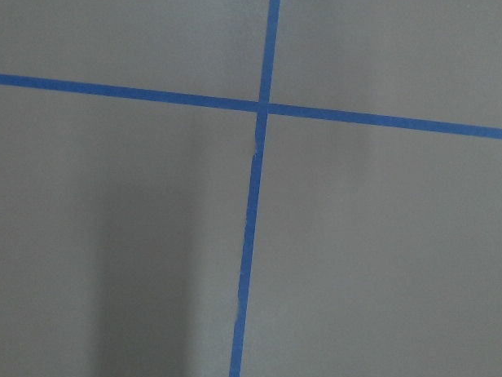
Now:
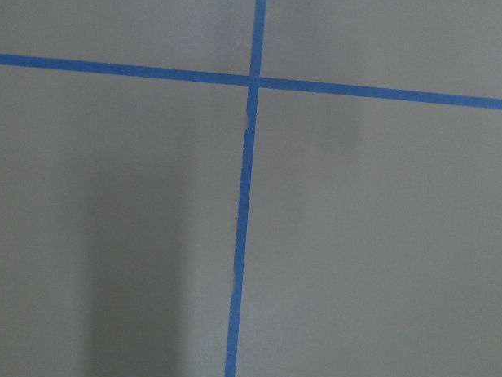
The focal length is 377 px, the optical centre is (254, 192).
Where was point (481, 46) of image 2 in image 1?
[493, 76]
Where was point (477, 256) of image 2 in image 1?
[486, 289]
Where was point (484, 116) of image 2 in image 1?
[496, 146]
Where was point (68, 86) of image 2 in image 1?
[79, 108]
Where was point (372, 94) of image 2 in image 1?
[381, 122]
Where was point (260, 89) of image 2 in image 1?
[269, 115]
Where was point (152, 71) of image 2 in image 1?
[162, 95]
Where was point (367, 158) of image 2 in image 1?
[375, 187]
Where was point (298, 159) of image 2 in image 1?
[306, 186]
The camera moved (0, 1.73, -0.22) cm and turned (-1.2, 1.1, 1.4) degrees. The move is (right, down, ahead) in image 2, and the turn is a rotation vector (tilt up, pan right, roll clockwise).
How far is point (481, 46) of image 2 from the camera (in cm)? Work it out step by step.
In image 1: (493, 76)
Lens distortion: small
With the camera's turn undone = (493, 76) rotated by (1.2, -1.1, -1.4) degrees = (482, 63)
Shift in y = 63 − 46 = 17 px
Pixels from centre = 63 − 192 = -129 px
Depth = (focal length × move down − pixels from centre × move ahead) / shift = (377 × 1.73 − (-129) × (-0.22)) / 17 = (652.21 − 28.38) / 17 = 623.83 / 17 = 36.7 cm
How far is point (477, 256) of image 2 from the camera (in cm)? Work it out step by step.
In image 1: (486, 289)
Lens distortion: small
With the camera's turn undone = (486, 289) rotated by (1.2, -1.1, -1.4) degrees = (477, 274)
Shift in y = 274 − 256 = 18 px
Pixels from centre = 274 − 192 = 82 px
Depth = (focal length × move down − pixels from centre × move ahead) / shift = (377 × 1.73 − 82 × (-0.22)) / 18 = (652.21 − (-18.04)) / 18 = 670.25 / 18 = 37.2 cm
